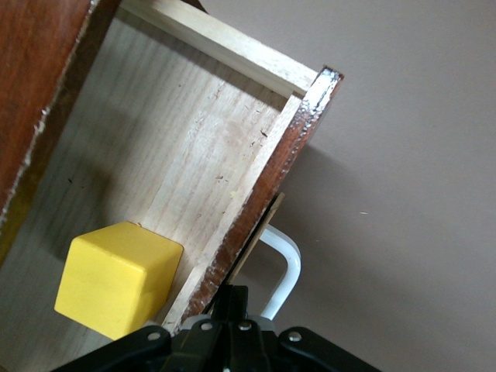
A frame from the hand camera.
The estimated width of the yellow block is 6 centimetres.
The real-world distance between the yellow block near (118, 279) and the white handle near (292, 265) is approximately 12 centimetres.
Seen from the camera, the yellow block lies at a depth of 15 centimetres.
In this image, the depth of the white handle is roughly 22 centimetres.
